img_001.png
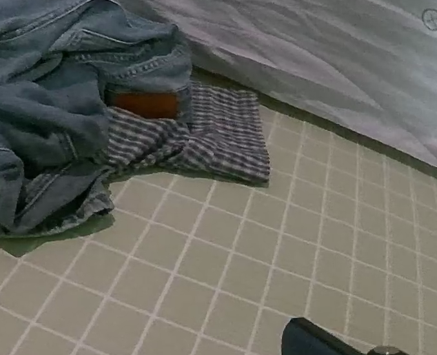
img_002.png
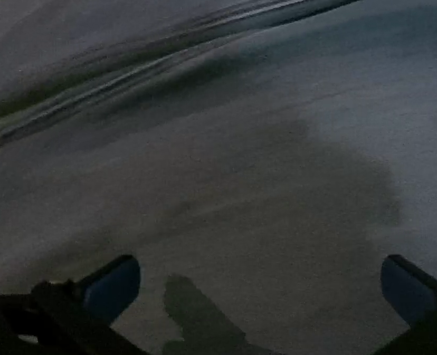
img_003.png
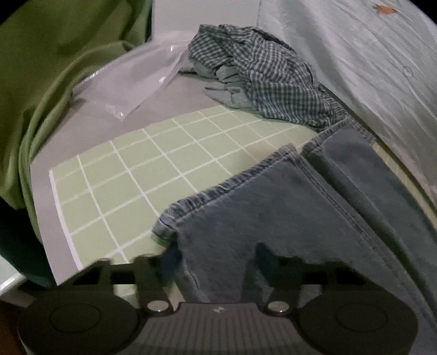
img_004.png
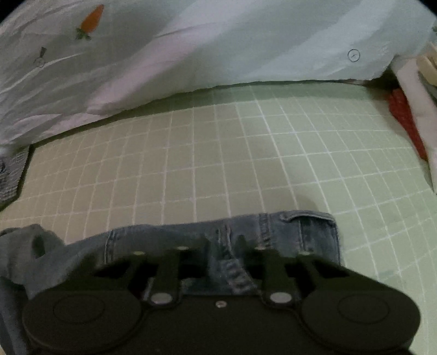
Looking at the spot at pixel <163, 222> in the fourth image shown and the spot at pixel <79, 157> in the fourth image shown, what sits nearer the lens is the spot at pixel <163, 222> in the fourth image shown.
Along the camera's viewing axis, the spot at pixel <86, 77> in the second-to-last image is 26.3 centimetres out.
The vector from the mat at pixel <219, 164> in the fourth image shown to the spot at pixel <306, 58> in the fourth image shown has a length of 26.4 centimetres.
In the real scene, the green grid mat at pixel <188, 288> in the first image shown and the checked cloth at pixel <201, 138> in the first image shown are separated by 17.5 centimetres, point to point.
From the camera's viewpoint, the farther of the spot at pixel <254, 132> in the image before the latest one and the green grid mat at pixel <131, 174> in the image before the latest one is the spot at pixel <254, 132> in the image before the latest one.
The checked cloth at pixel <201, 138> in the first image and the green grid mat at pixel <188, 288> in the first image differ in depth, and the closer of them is the green grid mat.
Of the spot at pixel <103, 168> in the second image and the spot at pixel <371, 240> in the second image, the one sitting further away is the spot at pixel <103, 168> in the second image.
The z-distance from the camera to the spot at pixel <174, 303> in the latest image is 5.3 centimetres.
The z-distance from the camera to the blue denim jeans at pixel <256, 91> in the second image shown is 21.3 centimetres.
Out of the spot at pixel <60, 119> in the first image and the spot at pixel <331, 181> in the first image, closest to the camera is the spot at pixel <60, 119> in the first image.
